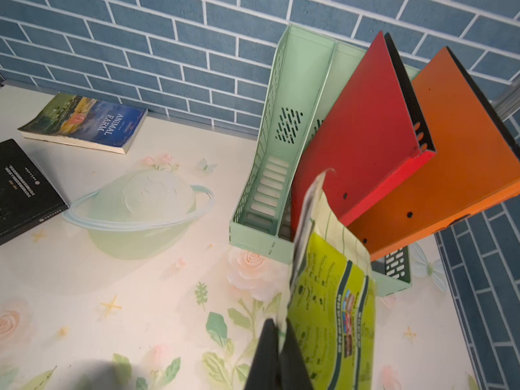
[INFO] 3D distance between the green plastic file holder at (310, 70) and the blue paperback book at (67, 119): 0.58 m
